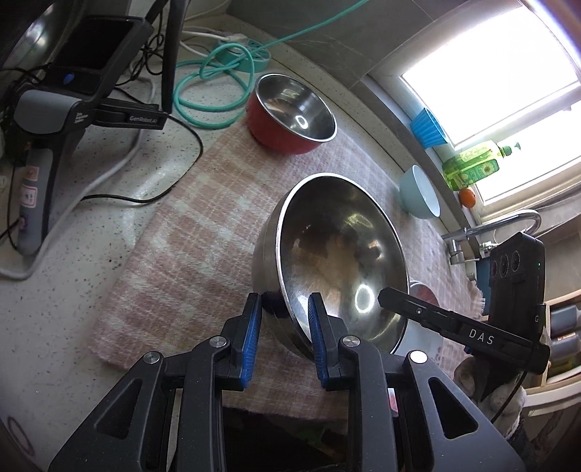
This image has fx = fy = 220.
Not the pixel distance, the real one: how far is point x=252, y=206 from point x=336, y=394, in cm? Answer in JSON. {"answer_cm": 23.7}
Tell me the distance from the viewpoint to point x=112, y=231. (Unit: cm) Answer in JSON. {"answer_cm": 16.6}
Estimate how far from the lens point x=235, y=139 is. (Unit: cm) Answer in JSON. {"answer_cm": 22.6}
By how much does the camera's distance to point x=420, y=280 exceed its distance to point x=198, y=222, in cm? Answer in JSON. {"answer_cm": 17.2}
